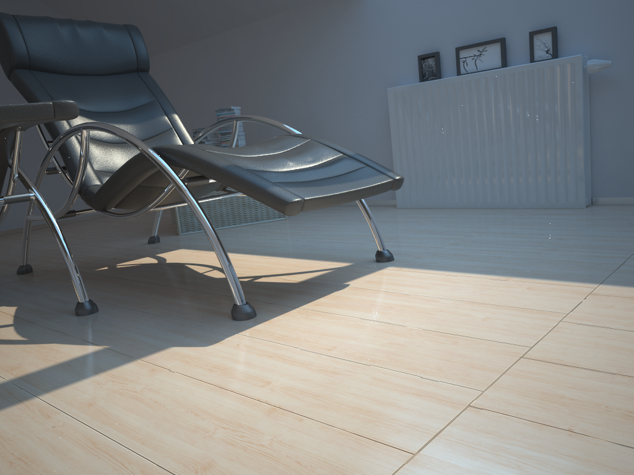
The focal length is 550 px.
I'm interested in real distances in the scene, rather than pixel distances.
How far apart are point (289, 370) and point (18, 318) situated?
1218mm

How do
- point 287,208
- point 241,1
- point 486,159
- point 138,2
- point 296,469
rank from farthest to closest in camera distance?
1. point 138,2
2. point 241,1
3. point 486,159
4. point 287,208
5. point 296,469

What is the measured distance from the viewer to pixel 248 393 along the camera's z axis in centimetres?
116

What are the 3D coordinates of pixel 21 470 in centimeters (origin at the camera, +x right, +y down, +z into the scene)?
(-51, 40, 95)

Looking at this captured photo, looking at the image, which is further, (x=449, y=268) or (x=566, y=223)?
(x=566, y=223)

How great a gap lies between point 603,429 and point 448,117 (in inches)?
106

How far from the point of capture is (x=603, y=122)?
2.91 m

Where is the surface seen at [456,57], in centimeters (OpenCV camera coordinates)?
(84, -109, 332)

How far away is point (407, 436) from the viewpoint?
927 mm

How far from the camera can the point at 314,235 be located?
3.01m

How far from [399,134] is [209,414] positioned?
9.28 feet

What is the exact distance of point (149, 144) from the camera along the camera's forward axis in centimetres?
270

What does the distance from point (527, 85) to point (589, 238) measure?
114 centimetres

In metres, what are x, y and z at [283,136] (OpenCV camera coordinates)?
(-0.14, -0.42, 2.26)

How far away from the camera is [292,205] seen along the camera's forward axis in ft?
5.19

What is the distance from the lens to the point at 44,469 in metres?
0.95

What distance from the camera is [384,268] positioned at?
2.11m

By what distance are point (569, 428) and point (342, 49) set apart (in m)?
3.46

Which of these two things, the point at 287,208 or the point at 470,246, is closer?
the point at 287,208

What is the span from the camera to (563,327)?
52.4 inches

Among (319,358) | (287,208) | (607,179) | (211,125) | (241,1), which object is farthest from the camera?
(241,1)

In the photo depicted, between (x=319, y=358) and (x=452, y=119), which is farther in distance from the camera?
(x=452, y=119)

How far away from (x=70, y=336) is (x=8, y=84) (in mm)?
3906
